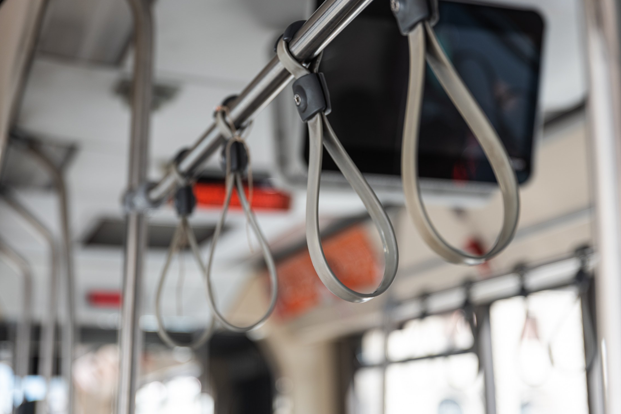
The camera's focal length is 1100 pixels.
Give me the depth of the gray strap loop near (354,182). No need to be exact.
I'd say 108 cm.
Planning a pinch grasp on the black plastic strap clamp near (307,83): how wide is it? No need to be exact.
Just about 3 cm.
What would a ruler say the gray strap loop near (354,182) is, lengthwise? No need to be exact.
My estimate is 27 cm.
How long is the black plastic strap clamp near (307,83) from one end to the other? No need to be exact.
Roughly 9 cm at its longest.
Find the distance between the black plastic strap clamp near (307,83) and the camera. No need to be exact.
Approximately 113 cm.
